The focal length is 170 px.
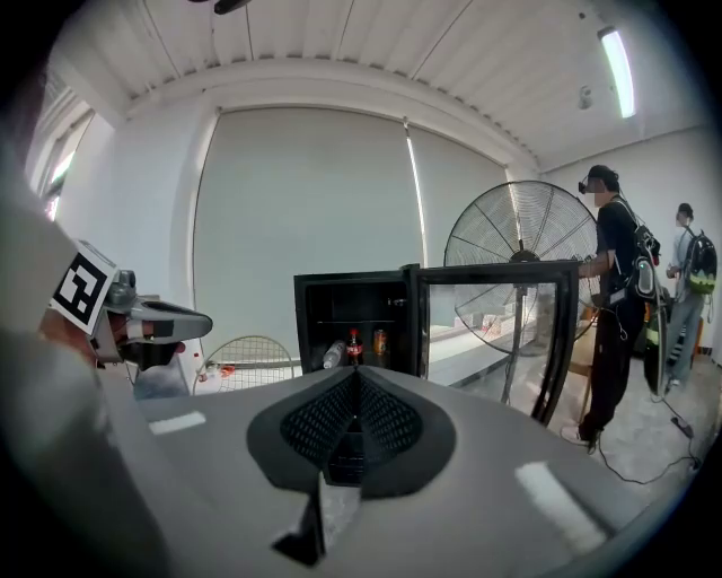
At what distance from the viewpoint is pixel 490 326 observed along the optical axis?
35.9cm

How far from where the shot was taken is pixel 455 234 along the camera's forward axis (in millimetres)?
779

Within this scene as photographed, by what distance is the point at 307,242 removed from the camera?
3.644 ft

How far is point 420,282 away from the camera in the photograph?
0.43 metres

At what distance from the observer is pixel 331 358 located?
642mm

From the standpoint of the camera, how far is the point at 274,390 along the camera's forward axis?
0.07 metres

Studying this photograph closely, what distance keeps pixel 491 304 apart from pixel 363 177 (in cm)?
125.4

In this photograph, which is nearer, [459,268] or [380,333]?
[459,268]

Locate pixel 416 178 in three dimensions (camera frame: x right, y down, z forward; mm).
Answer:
(543, -919, 1328)

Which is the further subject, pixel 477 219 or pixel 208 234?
pixel 208 234

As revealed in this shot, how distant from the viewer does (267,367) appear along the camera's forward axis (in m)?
1.06

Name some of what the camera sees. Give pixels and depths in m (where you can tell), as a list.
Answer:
- clear bottle (333,355)
- can (378,343): 0.761 m
- small black fridge (354,321)
- big round fan (518,254)
- soda bottle (354,348): 0.625 m

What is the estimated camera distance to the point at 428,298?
432 mm

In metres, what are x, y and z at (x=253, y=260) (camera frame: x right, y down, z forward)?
(-0.682, -0.148, 1.030)

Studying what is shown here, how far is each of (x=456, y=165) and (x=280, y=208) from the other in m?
1.81

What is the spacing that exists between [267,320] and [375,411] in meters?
1.15

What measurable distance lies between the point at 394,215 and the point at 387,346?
98.3cm

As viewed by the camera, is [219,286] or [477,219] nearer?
[477,219]
